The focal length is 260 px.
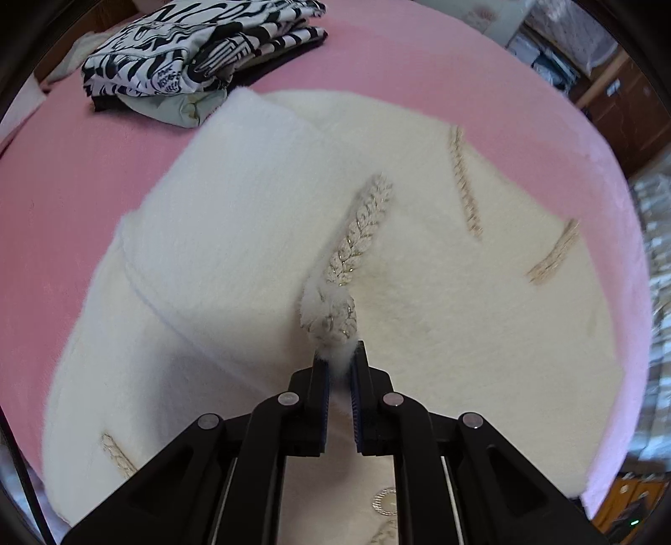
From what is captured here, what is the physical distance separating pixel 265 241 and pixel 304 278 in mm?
31

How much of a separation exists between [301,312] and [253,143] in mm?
123

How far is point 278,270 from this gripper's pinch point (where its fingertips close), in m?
0.053

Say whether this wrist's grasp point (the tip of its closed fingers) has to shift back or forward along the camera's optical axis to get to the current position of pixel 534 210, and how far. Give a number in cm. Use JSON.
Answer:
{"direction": "forward", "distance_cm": 4.8}

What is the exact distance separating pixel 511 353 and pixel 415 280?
0.298 feet

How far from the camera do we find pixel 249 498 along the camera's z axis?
3.8cm

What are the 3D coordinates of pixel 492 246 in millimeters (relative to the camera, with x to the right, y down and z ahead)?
(115, -29, 162)

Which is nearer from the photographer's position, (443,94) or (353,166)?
(353,166)

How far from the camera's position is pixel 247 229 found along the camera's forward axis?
14.1 cm

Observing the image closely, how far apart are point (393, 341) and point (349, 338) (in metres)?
0.031

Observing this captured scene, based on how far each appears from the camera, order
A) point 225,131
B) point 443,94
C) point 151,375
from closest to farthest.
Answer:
point 151,375 → point 225,131 → point 443,94

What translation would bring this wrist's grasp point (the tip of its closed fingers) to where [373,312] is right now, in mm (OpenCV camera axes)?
(22, -20, 10)

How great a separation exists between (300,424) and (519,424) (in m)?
0.172

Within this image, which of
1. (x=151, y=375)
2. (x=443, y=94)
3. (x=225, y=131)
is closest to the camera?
(x=151, y=375)

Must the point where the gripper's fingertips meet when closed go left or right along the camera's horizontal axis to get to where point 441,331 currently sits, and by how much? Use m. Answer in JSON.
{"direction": "right", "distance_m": 0.064}

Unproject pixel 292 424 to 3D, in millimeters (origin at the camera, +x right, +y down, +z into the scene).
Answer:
(-13, 42, 70)

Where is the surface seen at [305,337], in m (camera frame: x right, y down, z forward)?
(-0.015, 0.027, 0.133)

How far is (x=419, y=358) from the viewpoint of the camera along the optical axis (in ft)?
0.450

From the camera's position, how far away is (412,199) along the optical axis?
0.160 meters

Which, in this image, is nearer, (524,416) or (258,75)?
(524,416)

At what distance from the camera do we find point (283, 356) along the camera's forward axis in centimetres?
12.8

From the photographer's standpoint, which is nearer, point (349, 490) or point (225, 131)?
point (349, 490)

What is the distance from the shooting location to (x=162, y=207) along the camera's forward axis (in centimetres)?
13.6

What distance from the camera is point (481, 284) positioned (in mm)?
154

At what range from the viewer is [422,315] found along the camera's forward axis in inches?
5.64

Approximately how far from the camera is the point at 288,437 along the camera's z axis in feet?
0.211

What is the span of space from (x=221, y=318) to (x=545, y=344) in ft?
0.759
